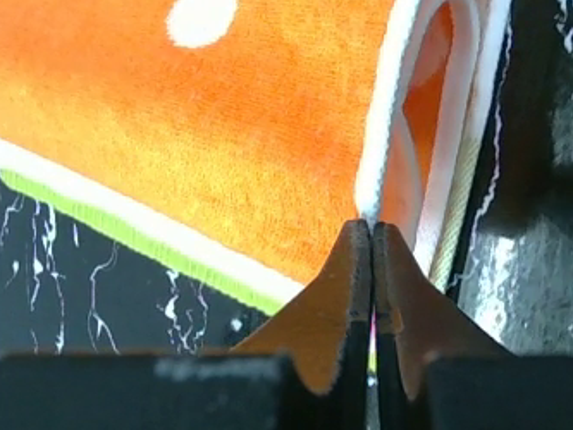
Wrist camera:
**Question:** Let me check the distance from point <226, 122> to point <322, 16>. (Unit: inches)
**Answer:** 1.4 inches.

**Question:** Which is nearer to us in this shot, point <511, 119> or point <413, 332>?
**Answer:** Point <413, 332>.

**Question:** For this image, is the camera closer to point <162, 31> or not, when compared with point <303, 112>? Yes or no?
**Answer:** No.

**Question:** Is point <250, 112> at less than 5 inches from the camera? Yes or no?
**Answer:** No.

**Question:** Distance from point <303, 112> to point <250, 112>? (Unit: inches)
**Answer:** 0.6 inches.

**Question:** What distance is point <226, 122> from the camera at? (Unit: inches)
**Answer:** 6.8 inches.

**Question:** How far away from the viewer does point <322, 16> sit? (Unit: inches)
**Answer:** 6.3 inches.

